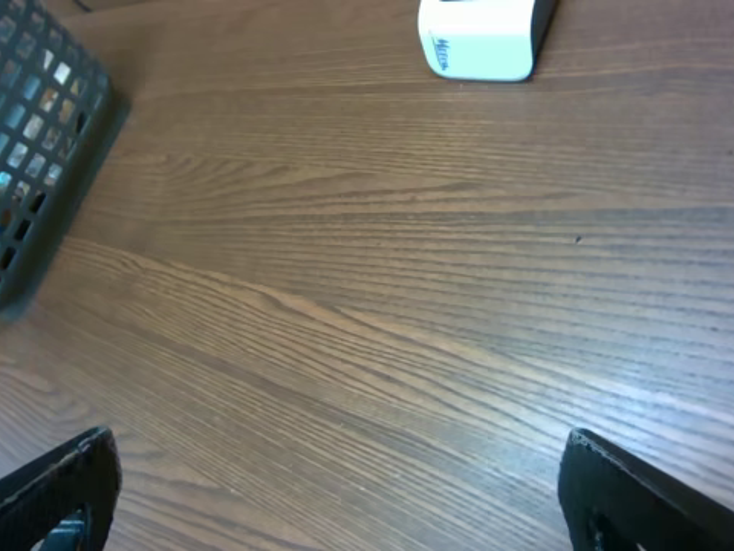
In this photo, of the point at (598,224) and the point at (349,216), the one closer to the camera is the point at (598,224).
In the depth comparison of the point at (399,320) and the point at (334,104), the closer one is the point at (399,320).
The actual distance between the point at (379,78) and the point at (112,487) is close to 441 millimeters.
In the comparison between the point at (379,78) and the point at (112,487), the closer to the camera is the point at (112,487).
Along the camera's viewing axis, the point at (528,222) is 357 millimeters out.
